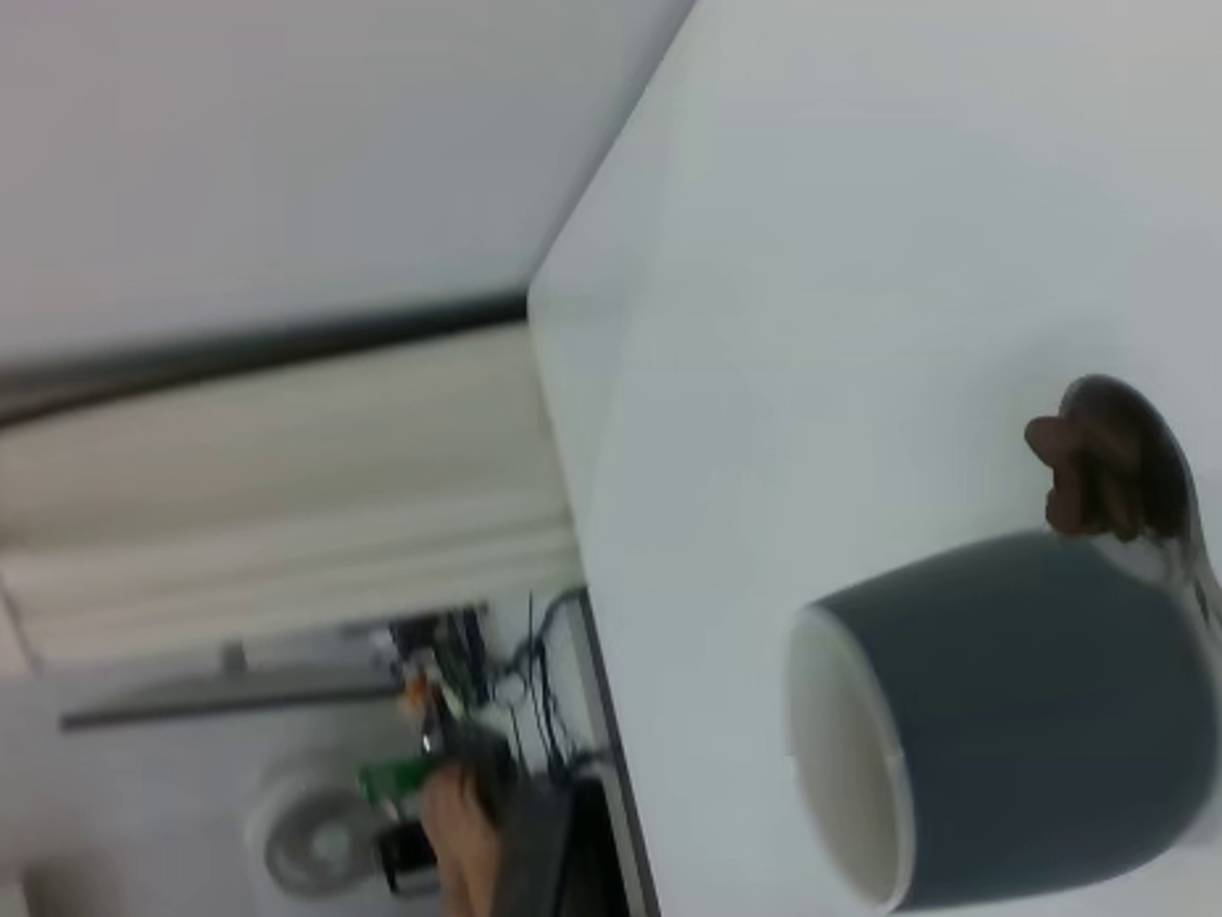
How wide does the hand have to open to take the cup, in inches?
4.3 inches, roughly.

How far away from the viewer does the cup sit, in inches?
Roughly 14.1 inches.

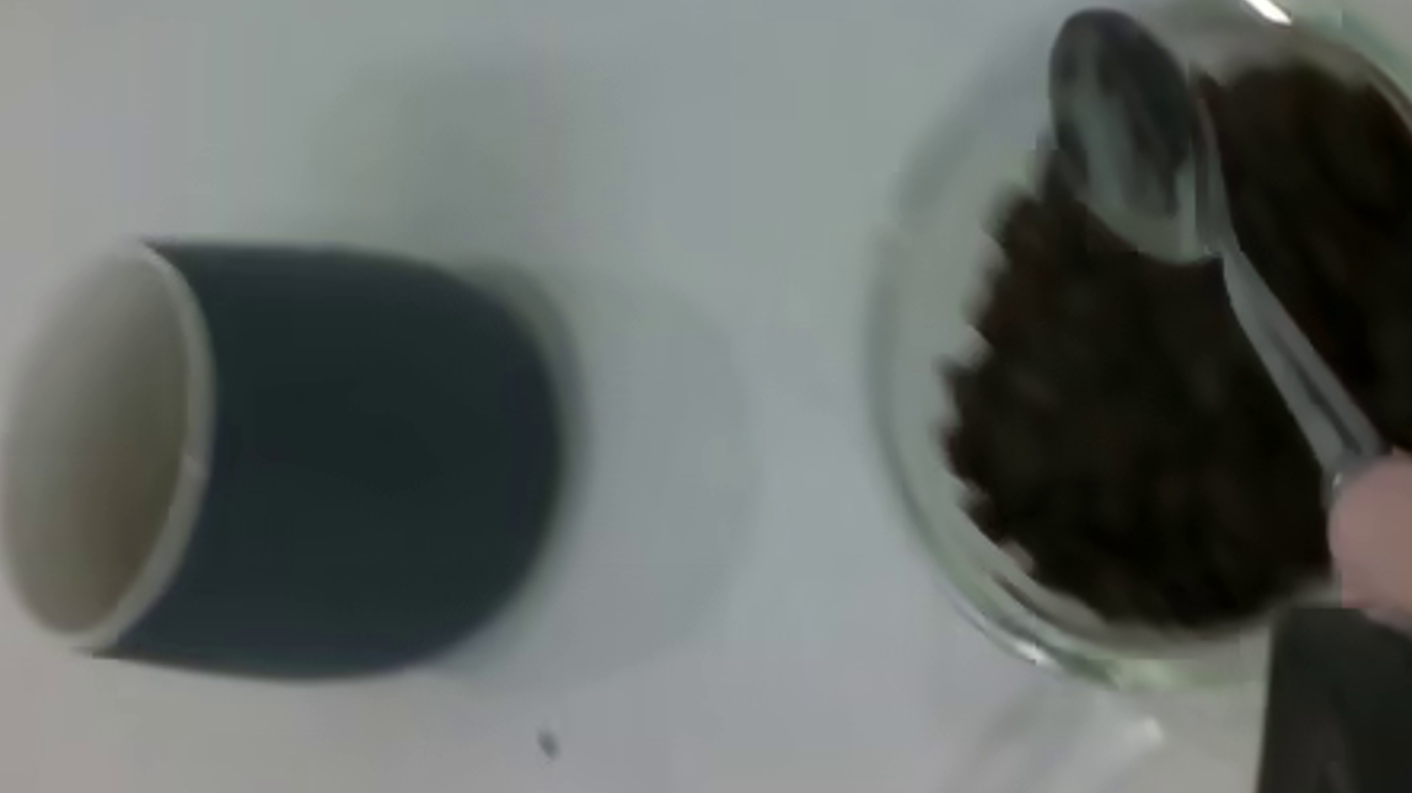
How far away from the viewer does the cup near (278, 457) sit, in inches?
Roughly 13.9 inches.

